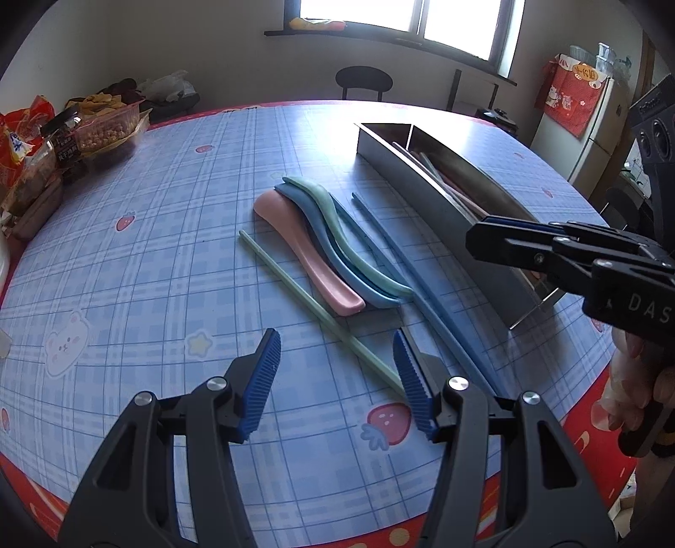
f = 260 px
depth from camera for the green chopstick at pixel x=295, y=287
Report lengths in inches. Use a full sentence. The distance from the camera to the green chopstick at pixel x=295, y=287 is 6.6in.
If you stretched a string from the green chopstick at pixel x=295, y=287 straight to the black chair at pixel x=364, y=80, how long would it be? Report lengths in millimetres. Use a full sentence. Measured point to point, the green chopstick at pixel x=295, y=287 and the black chair at pixel x=364, y=80 are 1107mm apart.
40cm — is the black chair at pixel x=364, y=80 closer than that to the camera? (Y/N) N
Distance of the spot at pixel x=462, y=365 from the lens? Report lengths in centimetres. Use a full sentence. The spot at pixel x=462, y=365 sits 14.1cm from the camera.
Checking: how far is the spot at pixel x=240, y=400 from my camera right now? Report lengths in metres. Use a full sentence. Measured from the camera, the spot at pixel x=240, y=400 is 0.070m away.
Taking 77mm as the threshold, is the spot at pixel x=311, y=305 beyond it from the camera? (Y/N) Y
